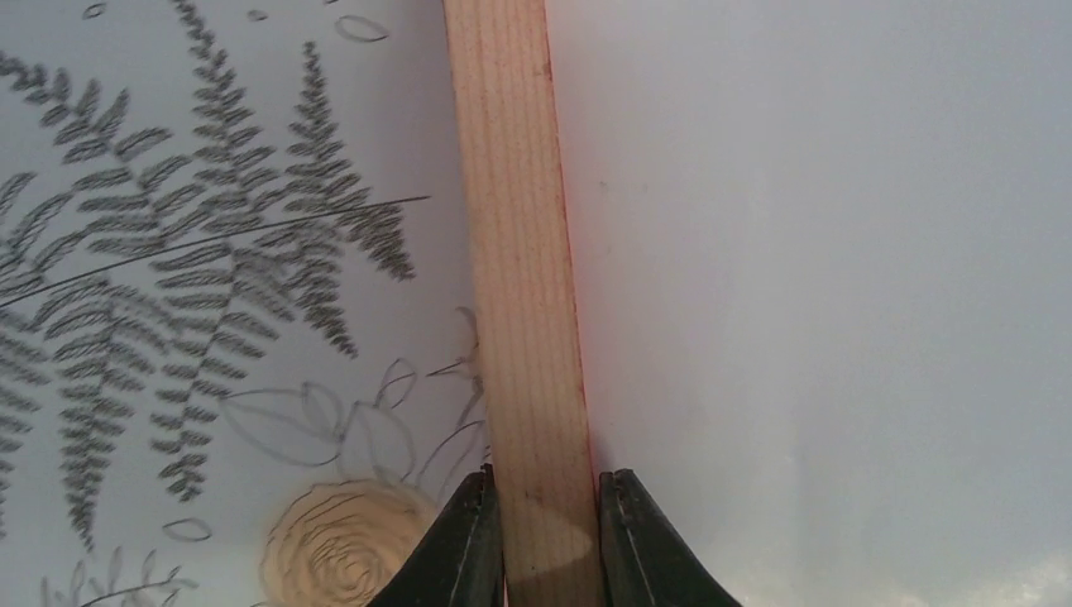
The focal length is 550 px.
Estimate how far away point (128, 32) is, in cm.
10.5
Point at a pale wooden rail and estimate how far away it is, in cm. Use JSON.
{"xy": [521, 290], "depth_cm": 8.3}
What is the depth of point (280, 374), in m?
0.109
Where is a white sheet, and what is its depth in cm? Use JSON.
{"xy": [822, 316], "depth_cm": 11.0}
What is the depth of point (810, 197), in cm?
10.8
